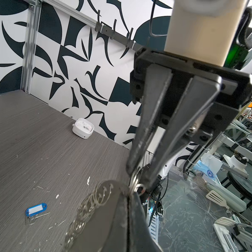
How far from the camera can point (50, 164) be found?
0.504m

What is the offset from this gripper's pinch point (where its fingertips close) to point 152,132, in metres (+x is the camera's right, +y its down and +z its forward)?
(0.019, -0.043, 0.008)

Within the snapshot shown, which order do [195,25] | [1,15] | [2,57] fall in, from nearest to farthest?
[195,25], [1,15], [2,57]

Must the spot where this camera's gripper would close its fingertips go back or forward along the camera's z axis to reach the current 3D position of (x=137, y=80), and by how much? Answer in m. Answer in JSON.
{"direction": "forward", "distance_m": 0.045}

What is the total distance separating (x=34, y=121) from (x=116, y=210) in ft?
2.271

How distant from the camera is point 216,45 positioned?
0.101 meters

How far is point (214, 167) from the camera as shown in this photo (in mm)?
835

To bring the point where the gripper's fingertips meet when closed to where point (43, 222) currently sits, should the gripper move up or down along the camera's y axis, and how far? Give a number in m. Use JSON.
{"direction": "down", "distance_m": 0.184}

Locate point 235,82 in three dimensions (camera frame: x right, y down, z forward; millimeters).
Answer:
(86, -32, 109)

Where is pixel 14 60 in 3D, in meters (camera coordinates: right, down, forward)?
(-0.554, -0.306, 0.696)

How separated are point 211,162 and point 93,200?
92.8 centimetres

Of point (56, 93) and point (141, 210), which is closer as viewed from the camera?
point (141, 210)

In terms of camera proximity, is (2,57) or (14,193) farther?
(2,57)

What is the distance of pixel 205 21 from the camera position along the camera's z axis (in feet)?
0.296

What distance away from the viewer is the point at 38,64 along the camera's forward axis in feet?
2.503

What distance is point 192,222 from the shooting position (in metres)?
0.565

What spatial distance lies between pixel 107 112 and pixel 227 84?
70.6 centimetres

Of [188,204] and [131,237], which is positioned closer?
[131,237]

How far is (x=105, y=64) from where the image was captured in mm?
692

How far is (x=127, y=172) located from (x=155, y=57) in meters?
0.093

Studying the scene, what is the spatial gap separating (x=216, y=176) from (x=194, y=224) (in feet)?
1.252

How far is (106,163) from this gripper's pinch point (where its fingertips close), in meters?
0.546

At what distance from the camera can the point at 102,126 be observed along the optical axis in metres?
0.831

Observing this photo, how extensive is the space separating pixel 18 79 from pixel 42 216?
702 millimetres

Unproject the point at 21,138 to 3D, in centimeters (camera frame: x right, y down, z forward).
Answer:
(-39.2, 4.3, 53.6)

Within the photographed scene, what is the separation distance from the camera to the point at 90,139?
699 millimetres

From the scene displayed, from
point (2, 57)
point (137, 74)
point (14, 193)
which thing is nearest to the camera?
point (137, 74)
